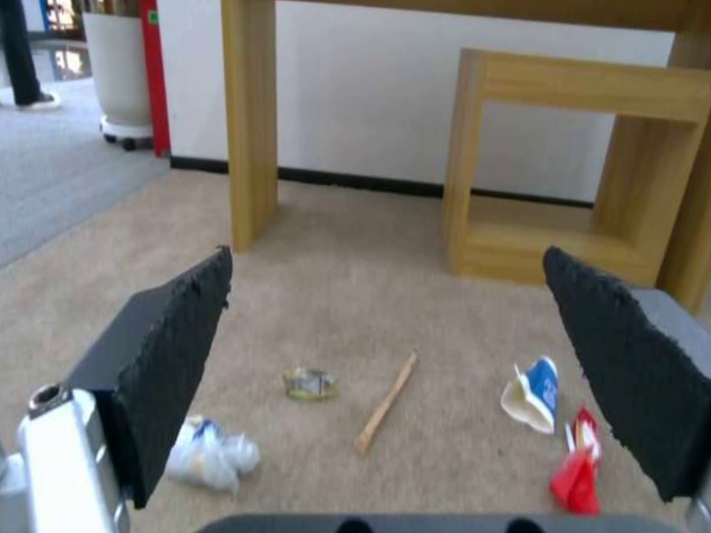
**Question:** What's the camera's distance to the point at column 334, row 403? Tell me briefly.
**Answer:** Approximately 71.4 centimetres.

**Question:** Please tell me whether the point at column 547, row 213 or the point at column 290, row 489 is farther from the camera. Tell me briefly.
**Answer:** I think the point at column 547, row 213.

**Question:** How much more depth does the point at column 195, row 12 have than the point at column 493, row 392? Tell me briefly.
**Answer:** by 78.3 centimetres

